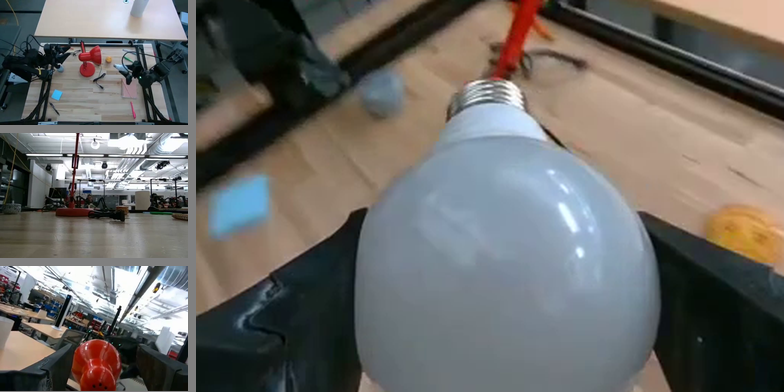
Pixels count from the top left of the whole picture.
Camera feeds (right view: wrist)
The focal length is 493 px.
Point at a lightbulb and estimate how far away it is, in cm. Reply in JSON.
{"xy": [500, 265], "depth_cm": 7.8}
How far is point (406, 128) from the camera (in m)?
0.68
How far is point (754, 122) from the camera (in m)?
0.53
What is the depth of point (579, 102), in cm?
62.0
